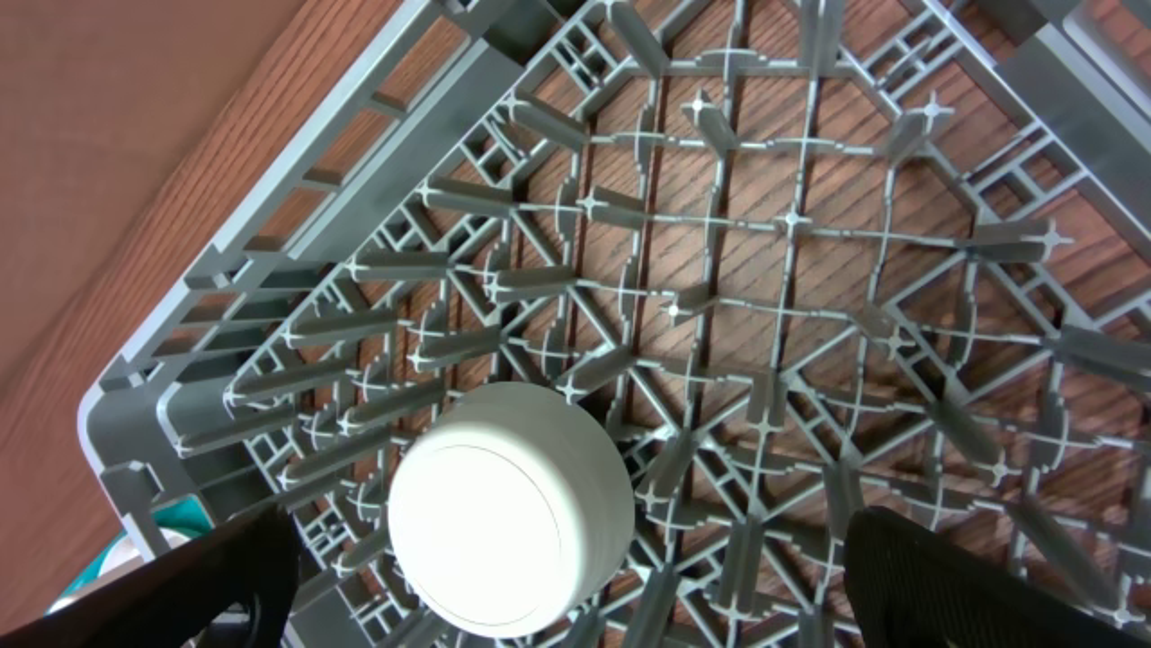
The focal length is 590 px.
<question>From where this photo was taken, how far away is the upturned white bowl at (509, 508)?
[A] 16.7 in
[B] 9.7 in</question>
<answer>B</answer>
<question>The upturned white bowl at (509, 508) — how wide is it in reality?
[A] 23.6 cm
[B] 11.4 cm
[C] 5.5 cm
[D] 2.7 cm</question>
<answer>B</answer>
